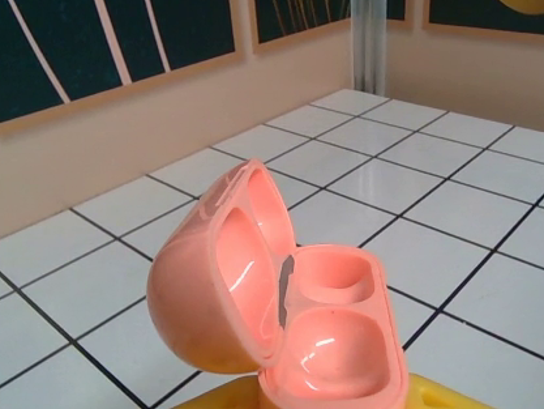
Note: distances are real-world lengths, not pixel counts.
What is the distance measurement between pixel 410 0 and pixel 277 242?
79.1 centimetres

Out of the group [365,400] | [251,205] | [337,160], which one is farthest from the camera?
[337,160]

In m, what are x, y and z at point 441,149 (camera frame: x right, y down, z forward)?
(0.215, -0.069, 0.640)

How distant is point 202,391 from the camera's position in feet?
1.14

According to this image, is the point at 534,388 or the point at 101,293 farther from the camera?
the point at 101,293

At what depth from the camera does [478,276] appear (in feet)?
1.38

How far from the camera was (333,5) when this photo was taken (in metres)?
0.80

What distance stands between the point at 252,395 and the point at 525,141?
0.66m

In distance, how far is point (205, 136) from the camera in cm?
69.6

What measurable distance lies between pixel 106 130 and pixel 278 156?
0.21m

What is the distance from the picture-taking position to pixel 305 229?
50.8 cm

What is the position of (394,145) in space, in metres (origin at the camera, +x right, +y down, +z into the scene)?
(0.159, -0.076, 0.660)

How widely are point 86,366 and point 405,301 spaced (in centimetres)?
24.4

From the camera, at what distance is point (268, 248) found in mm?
95

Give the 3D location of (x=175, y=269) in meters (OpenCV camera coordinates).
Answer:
(-0.012, 0.008, 0.065)

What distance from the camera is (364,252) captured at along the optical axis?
0.376 ft

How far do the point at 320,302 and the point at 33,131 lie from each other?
51.8 centimetres

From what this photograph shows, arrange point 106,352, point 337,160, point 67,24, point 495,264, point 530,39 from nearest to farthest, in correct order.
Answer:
point 106,352, point 495,264, point 67,24, point 337,160, point 530,39

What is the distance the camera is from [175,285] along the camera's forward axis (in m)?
0.06

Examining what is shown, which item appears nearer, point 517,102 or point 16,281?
point 16,281

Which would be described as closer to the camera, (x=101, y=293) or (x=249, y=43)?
(x=101, y=293)

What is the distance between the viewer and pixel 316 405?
0.218 feet

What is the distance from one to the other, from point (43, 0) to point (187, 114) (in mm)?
207
